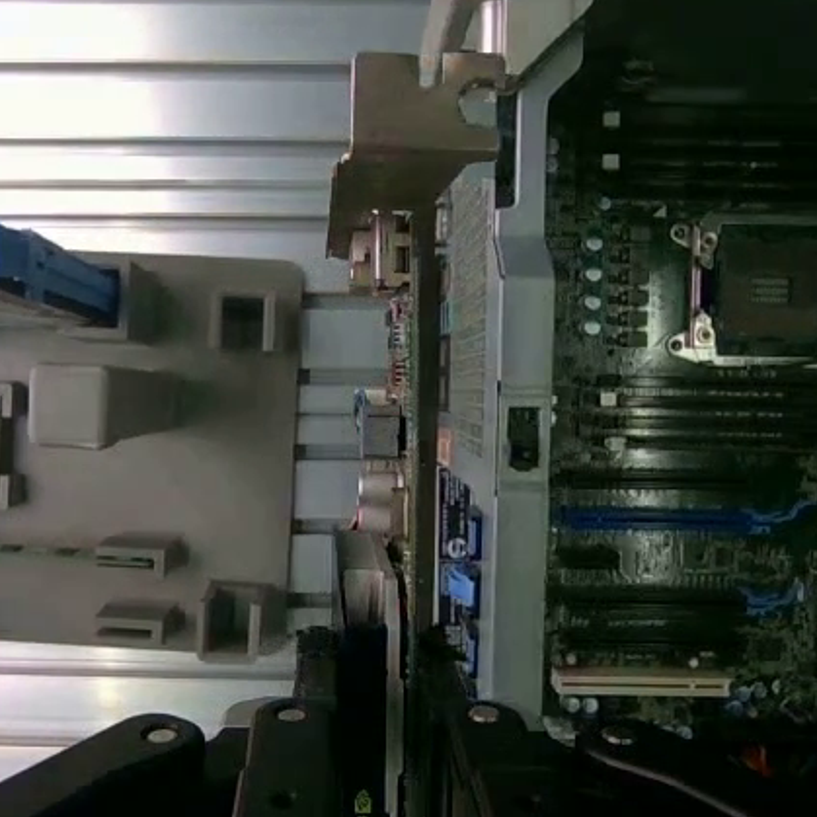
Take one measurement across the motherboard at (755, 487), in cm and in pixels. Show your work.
True size ≈ 30.5 cm
Endpoints: (755, 108), (755, 720)
Apparent size = 720 - 108 = 612 px
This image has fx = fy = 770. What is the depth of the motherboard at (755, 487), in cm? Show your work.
Depth = focal length · true size / apparent size = 770 · 30.5 / 612 = 38.4 cm
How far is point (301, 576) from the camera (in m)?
0.412
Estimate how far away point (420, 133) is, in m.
0.119
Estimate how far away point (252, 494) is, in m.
0.405
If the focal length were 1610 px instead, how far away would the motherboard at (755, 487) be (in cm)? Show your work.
Depth = focal length · true size / apparent size = 1610 · 30.5 / 612 = 80.2 cm
